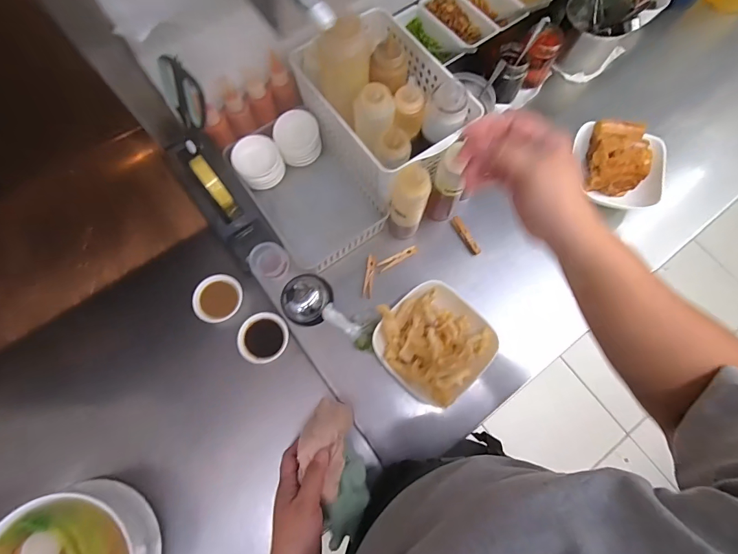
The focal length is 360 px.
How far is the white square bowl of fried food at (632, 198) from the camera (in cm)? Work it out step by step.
Edges: (573, 152), (666, 152)
True size ≈ 15.6 cm
Size in pixels = 666 - 573 = 93 px
Depth = focal length · true size / size in pixels = 360 · 15.6 / 93 = 60.4 cm
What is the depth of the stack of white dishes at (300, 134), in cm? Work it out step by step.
Edges: (297, 108), (297, 167)
True size ≈ 10.0 cm
Size in pixels = 167 - 108 = 59 px
Depth = focal length · true size / size in pixels = 360 · 10.0 / 59 = 61.0 cm
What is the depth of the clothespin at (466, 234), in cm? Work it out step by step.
Edges: (453, 217), (477, 255)
True size ≈ 7.5 cm
Size in pixels = √((477 - 453)² + (255 - 217)²) = 45 px
Depth = focal length · true size / size in pixels = 360 · 7.5 / 45 = 60.0 cm
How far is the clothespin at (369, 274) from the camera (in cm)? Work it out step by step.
Edges: (373, 255), (365, 298)
True size ≈ 6.9 cm
Size in pixels = √((373 - 365)² + (298 - 255)²) = 44 px
Depth = focal length · true size / size in pixels = 360 · 6.9 / 44 = 56.5 cm
